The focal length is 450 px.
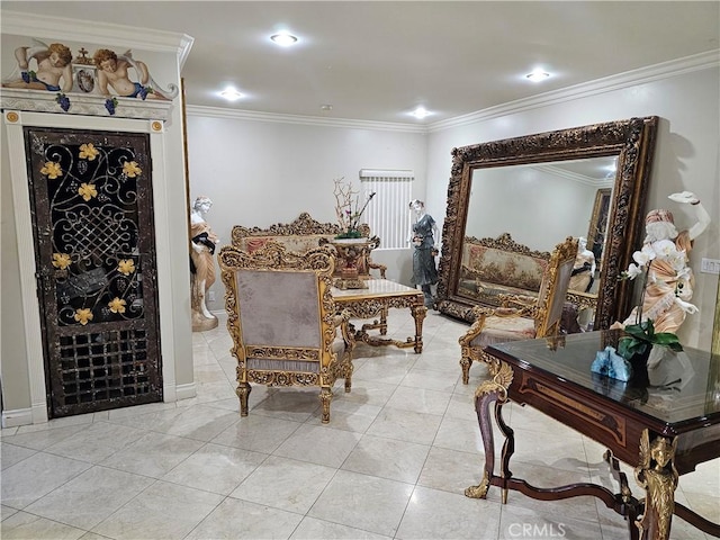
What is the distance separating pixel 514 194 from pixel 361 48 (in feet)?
8.83

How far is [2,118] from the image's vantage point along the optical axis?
2.69 m

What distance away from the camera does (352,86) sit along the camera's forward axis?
4.31 metres

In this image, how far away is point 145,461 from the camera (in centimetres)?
254

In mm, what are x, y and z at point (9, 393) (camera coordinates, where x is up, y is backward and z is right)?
(-792, -2895, -2254)

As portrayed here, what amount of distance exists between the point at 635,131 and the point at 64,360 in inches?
182

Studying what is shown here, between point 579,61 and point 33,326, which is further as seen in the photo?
point 579,61

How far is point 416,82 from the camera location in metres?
4.16

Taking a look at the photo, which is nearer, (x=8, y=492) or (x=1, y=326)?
(x=8, y=492)

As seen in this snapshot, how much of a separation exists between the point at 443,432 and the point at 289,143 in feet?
14.1

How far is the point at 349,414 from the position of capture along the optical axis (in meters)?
3.14

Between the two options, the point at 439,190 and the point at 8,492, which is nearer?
the point at 8,492

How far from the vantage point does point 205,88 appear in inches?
174

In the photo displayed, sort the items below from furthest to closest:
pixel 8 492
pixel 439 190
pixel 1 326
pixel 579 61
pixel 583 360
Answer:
pixel 439 190
pixel 579 61
pixel 1 326
pixel 8 492
pixel 583 360

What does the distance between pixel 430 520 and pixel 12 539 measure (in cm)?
182

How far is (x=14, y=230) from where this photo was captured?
9.14 feet

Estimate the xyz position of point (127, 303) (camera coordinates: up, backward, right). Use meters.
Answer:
(-0.23, -3.12, -1.61)

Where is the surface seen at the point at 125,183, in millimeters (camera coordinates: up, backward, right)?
(576, -3010, -1569)

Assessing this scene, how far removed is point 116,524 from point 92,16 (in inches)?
109

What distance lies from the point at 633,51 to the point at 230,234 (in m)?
4.53

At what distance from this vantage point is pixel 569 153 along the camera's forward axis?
4379 mm

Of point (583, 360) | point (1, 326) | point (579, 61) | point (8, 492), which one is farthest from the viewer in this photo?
point (579, 61)

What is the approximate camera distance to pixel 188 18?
2.68 m
